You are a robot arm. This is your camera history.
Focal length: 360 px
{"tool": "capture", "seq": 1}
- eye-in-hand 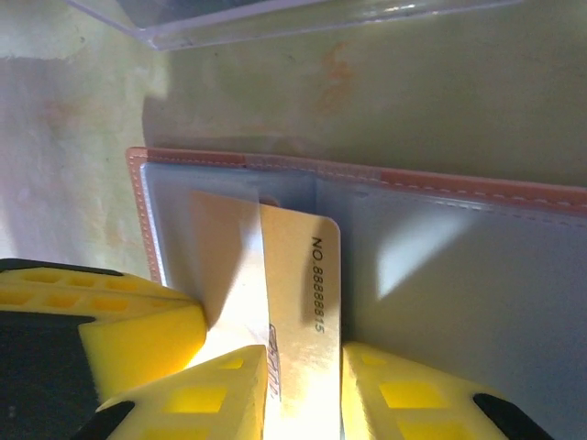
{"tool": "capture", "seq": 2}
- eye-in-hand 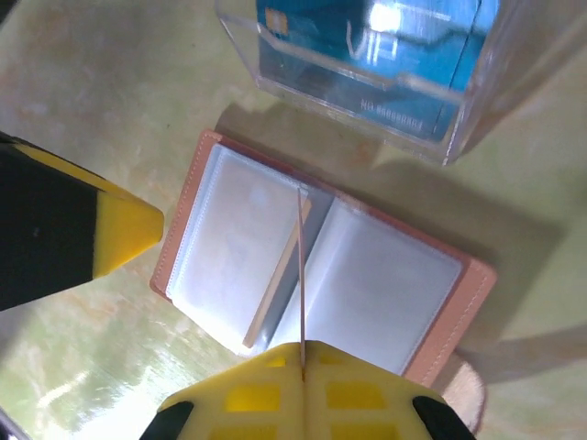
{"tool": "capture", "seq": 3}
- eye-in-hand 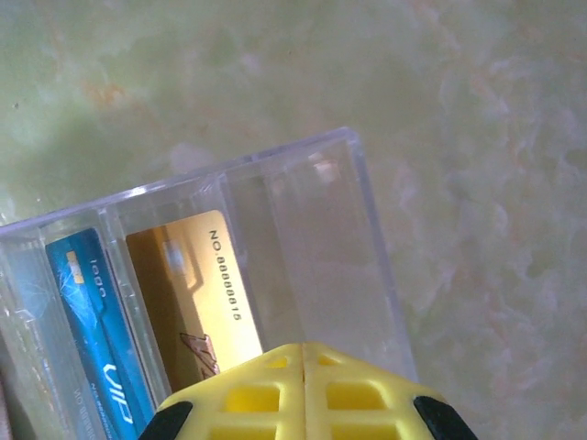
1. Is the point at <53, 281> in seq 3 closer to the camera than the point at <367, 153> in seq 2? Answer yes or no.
yes
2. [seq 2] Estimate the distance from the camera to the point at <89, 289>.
25.6 cm
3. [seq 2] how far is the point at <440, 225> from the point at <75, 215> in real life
14.5 cm
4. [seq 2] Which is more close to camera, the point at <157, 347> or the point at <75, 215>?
the point at <75, 215>
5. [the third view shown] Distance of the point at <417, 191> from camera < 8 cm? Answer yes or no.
no
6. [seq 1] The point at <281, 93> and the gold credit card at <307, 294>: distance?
5.0 cm
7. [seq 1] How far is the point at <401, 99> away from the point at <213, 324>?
8.9 cm
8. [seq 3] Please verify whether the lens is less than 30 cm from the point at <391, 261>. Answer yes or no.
yes
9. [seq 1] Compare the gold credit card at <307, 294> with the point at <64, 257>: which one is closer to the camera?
the gold credit card at <307, 294>
